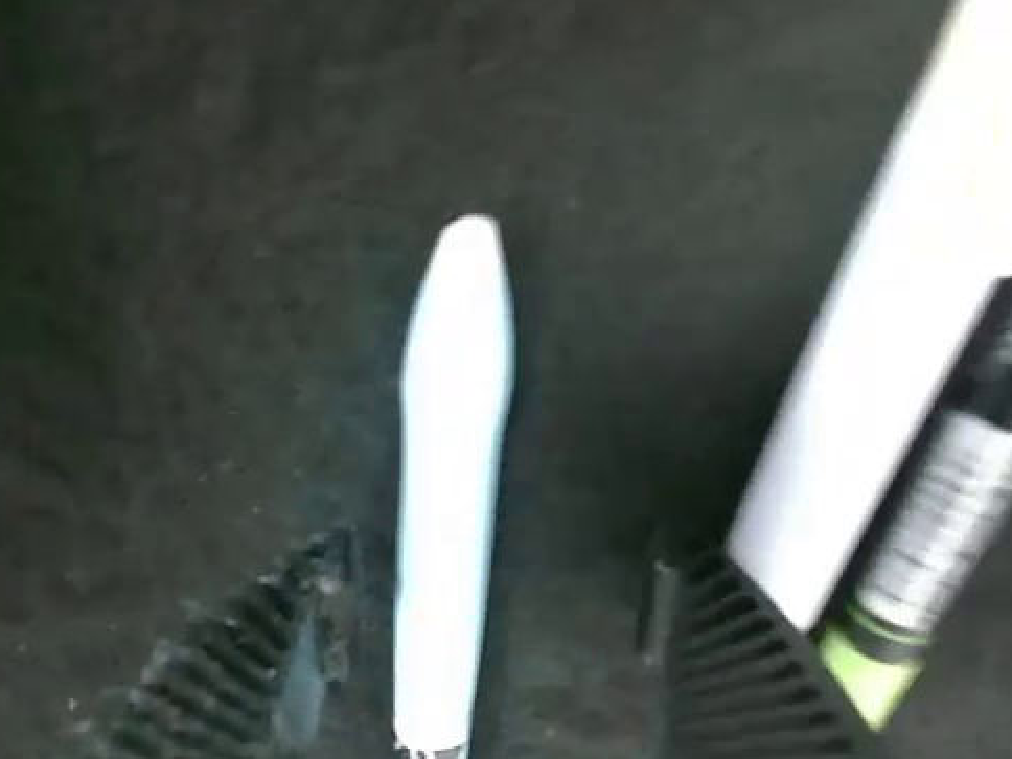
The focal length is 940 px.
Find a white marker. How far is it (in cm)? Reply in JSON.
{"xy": [463, 341], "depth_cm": 11.4}
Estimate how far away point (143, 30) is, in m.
0.102
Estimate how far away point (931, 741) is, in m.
0.149
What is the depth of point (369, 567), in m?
0.138
